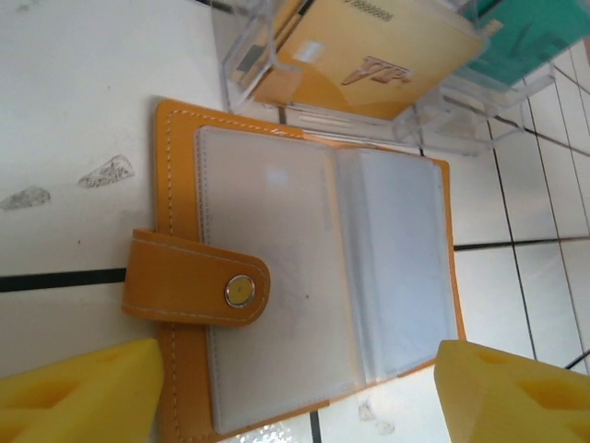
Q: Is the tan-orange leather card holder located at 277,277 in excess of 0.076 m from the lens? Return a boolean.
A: True
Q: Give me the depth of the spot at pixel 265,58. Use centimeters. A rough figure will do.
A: Approximately 12 cm.
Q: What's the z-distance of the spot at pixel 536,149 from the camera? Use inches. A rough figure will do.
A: Approximately 13 in.
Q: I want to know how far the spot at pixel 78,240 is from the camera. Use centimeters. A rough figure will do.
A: Approximately 10 cm.
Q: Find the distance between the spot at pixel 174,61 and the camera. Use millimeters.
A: Approximately 123 mm.
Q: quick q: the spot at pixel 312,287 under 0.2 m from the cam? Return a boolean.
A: True
